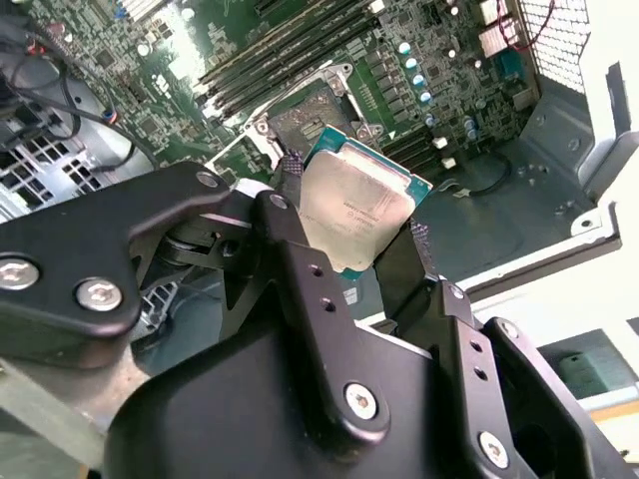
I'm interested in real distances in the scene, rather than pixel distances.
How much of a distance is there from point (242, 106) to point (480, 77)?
190mm

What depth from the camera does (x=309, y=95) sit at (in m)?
0.318

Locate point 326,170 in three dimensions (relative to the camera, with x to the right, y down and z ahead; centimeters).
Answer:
(0.3, -2.3, 13.6)

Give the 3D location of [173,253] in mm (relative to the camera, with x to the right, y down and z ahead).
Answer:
(-36, 4, 99)

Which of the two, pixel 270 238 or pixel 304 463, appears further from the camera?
pixel 270 238

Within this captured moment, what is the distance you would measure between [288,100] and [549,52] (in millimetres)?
185

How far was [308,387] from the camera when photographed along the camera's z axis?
0.065m

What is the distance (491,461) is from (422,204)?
0.953 ft

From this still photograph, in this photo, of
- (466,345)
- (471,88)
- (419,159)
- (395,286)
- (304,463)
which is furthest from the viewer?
(419,159)

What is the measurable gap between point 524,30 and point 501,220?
12.5 cm

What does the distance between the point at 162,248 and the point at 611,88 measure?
0.686ft

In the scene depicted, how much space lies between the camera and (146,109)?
1.087 ft

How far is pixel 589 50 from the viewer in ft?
0.554

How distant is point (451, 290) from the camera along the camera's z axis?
12.0cm

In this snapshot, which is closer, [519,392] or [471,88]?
[519,392]

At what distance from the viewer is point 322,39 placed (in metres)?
0.295

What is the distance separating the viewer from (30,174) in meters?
0.314

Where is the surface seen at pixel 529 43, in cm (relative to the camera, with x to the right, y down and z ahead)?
(14.0, -12.9, 26.0)

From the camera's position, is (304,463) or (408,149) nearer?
(304,463)

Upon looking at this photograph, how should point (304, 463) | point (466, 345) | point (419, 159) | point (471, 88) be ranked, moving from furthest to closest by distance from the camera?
point (419, 159)
point (471, 88)
point (466, 345)
point (304, 463)

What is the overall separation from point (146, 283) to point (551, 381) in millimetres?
101

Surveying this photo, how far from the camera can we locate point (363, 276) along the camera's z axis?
30.1cm

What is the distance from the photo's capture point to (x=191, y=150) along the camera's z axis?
13.79 inches
